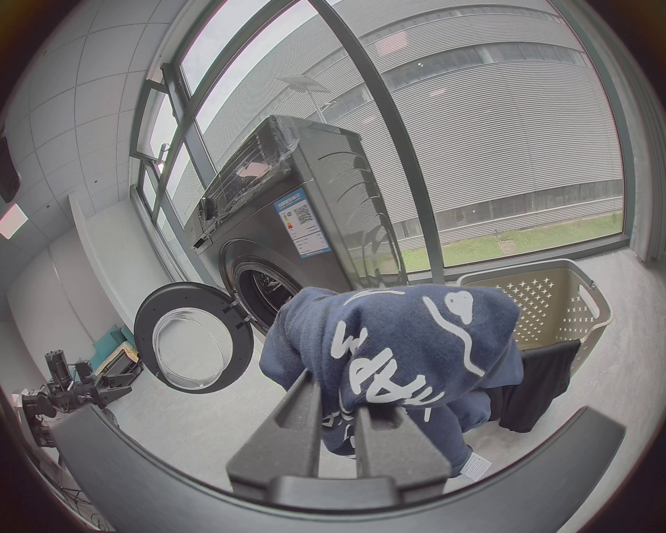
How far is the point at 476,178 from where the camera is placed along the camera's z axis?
0.69 metres

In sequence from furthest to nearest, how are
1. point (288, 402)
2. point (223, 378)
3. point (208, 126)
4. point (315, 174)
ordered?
1. point (208, 126)
2. point (223, 378)
3. point (315, 174)
4. point (288, 402)

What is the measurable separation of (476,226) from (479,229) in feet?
0.10

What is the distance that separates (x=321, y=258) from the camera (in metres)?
0.31

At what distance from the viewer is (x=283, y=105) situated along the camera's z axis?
84.6 centimetres

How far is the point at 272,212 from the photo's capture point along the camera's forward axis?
0.988 ft

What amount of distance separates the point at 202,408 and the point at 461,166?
1967mm

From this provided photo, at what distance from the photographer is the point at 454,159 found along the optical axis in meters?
0.69

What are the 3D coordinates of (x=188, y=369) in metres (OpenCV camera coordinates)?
(-0.545, 0.388, 0.501)

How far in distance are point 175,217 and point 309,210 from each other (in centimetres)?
303.2

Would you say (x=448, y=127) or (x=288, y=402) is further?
(x=448, y=127)

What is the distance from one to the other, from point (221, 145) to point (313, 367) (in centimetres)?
179.9

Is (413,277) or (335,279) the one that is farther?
(413,277)

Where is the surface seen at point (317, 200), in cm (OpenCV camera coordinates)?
(-2.6, -10.0, 26.7)

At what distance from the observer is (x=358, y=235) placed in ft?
1.19

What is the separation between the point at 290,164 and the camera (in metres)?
0.24

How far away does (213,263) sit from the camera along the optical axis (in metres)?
0.54
